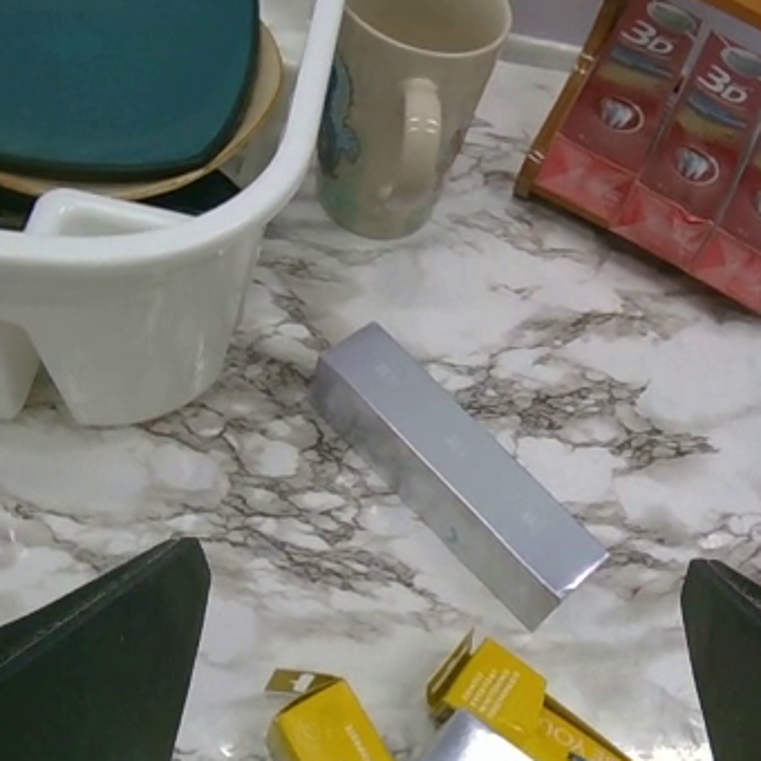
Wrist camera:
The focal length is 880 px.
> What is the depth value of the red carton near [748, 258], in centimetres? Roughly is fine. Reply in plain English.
The red carton near [748, 258] has a depth from the camera of 53 cm.
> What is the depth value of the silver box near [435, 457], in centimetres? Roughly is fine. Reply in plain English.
The silver box near [435, 457] has a depth from the camera of 42 cm.
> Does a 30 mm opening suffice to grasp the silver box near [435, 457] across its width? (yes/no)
no
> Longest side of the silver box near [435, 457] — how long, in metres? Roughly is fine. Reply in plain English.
The longest visible dimension of the silver box near [435, 457] is 0.17 m.
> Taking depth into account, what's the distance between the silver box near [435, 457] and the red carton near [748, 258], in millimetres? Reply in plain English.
The vector from the silver box near [435, 457] to the red carton near [748, 258] has a length of 244 mm.
